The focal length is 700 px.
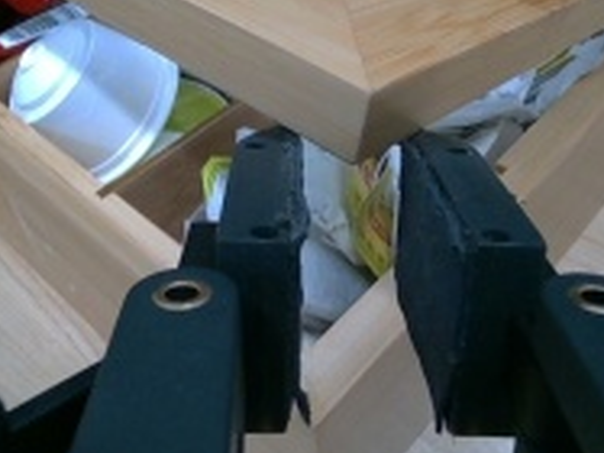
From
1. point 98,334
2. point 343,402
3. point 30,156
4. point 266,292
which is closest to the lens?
point 266,292

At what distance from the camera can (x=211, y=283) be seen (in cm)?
7.2

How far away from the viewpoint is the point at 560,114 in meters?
0.182

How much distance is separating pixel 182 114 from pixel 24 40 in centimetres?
5.8

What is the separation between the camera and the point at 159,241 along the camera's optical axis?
16.3cm

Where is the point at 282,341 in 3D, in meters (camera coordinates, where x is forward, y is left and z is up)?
(0.079, 0.002, -0.012)

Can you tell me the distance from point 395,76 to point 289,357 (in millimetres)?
37

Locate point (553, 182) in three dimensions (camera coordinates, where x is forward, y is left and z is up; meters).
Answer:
(0.179, -0.064, 0.011)

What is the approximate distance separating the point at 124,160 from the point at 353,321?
0.087 metres

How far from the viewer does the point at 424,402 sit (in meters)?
0.193

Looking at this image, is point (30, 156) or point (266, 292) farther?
point (30, 156)

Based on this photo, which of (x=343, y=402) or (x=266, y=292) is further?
(x=343, y=402)

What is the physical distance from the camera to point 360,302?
0.482ft

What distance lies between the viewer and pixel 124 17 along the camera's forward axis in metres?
0.121

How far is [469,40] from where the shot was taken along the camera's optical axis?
101 mm

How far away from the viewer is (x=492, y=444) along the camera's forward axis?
208mm

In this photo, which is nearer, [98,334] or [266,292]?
[266,292]

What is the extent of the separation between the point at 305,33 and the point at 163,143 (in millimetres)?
110

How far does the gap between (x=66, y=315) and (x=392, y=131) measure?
0.178 metres

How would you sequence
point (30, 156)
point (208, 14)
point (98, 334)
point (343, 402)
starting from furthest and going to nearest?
point (98, 334) → point (30, 156) → point (343, 402) → point (208, 14)

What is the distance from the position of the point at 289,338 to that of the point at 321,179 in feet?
0.327

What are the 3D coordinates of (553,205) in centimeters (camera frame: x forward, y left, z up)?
(19.3, -6.9, 0.6)

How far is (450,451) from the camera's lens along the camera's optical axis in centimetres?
20.7
